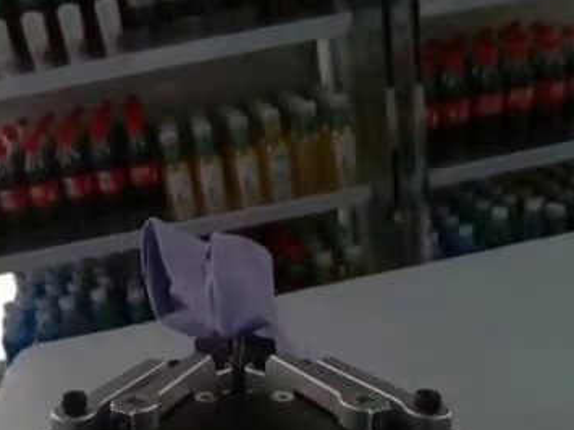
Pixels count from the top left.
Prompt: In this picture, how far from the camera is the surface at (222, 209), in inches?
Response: The surface at (222, 209) sits 45.1 in from the camera.

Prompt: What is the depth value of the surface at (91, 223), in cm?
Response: From where the picture was taken, the surface at (91, 223) is about 110.5 cm away.

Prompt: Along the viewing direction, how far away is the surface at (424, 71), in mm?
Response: The camera is separated from the surface at (424, 71) by 1174 mm.

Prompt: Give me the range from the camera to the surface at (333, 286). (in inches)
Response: The distance between the lens and the surface at (333, 286) is 26.2 in.

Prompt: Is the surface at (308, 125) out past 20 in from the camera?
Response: yes

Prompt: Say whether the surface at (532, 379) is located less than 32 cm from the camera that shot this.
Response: no

